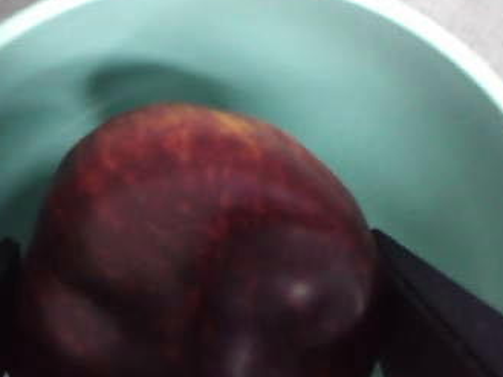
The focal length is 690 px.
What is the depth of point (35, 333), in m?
0.098
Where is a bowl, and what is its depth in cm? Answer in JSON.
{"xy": [297, 48], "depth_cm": 13.7}
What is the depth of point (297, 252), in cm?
9.6
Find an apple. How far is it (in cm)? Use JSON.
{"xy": [194, 292], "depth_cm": 9.0}
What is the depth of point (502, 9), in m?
0.175
